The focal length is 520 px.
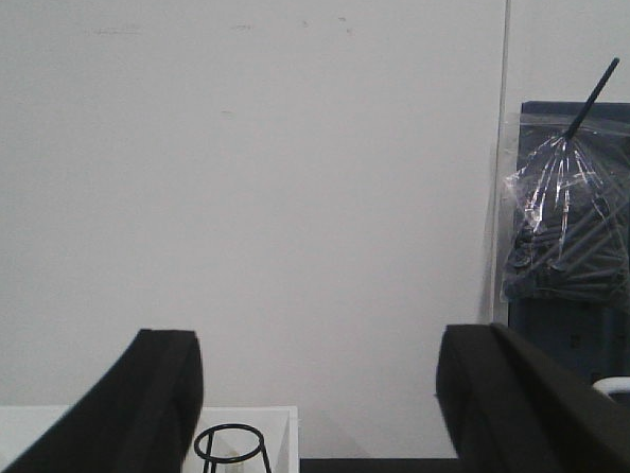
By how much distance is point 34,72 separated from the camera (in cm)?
74.5

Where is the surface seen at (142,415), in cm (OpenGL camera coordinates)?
(-2.8, -2.9, -8.6)

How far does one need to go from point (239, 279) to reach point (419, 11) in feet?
1.534

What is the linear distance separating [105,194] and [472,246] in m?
0.546

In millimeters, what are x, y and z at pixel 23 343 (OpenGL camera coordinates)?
(-431, -158, -795)

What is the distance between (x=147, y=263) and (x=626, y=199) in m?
0.677

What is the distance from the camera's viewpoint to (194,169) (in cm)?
76.6

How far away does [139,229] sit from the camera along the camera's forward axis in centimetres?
77.7

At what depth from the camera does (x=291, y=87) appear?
75.3 centimetres

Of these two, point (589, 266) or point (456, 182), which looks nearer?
point (589, 266)

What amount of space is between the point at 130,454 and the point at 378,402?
0.783 metres

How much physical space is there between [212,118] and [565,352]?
0.620m

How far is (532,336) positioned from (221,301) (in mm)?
463

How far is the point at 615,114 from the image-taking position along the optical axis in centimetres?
73.2

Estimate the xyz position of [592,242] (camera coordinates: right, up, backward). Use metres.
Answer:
(0.370, -0.008, -0.703)

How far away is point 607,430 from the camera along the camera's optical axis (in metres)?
0.074

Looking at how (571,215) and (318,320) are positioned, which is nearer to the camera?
(571,215)

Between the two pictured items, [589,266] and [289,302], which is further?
[289,302]

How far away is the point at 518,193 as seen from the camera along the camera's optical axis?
28.77 inches

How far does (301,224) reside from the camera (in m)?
0.779

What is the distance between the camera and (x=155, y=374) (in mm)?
97
